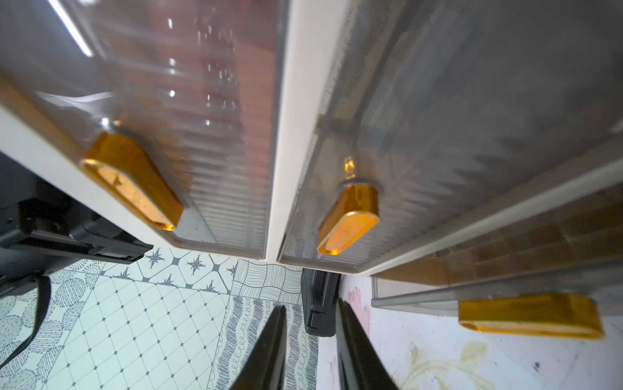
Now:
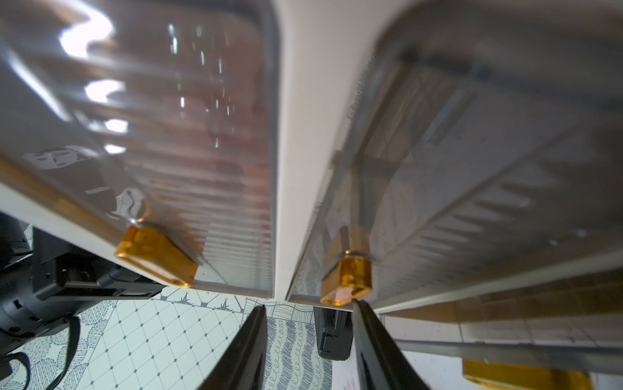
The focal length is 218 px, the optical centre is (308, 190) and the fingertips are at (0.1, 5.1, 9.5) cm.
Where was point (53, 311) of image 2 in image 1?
[18, 268]
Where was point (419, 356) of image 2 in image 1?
[407, 318]
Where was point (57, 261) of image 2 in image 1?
[20, 207]
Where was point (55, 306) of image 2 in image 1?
[21, 262]
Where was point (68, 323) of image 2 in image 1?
[37, 283]
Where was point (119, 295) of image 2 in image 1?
[96, 255]
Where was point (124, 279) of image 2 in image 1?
[101, 233]
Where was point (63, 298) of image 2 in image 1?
[30, 251]
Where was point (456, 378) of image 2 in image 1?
[443, 337]
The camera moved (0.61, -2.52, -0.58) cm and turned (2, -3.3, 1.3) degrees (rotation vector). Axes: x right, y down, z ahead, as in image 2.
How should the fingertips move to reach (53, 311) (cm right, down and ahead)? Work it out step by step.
Same point in image 1: (18, 268)
Lens distortion: small, but non-square pixels can throw off triangulation
Depth ~ 15.7 cm
Right of the camera ~ -18.4 cm
Down from the camera ~ 8.1 cm
From the fingertips = (right, down, depth) - fingertips = (-18.4, 8.1, 15.7) - (0.1, 5.1, 9.5) = (-18.5, 3.0, 6.2) cm
Would closing now pinch that exact spot? no
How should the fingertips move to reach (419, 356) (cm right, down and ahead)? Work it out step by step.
Same point in image 1: (407, 318)
Lens distortion: small, but non-square pixels can throw off triangulation
Depth ~ 23.4 cm
Right of the camera ~ 12.0 cm
Down from the camera ~ 16.5 cm
From the fingertips = (right, down, depth) - fingertips = (12.0, 16.5, 23.4) - (0.1, 5.1, 9.5) = (11.9, 11.4, 13.9) cm
Would closing now pinch that exact spot? no
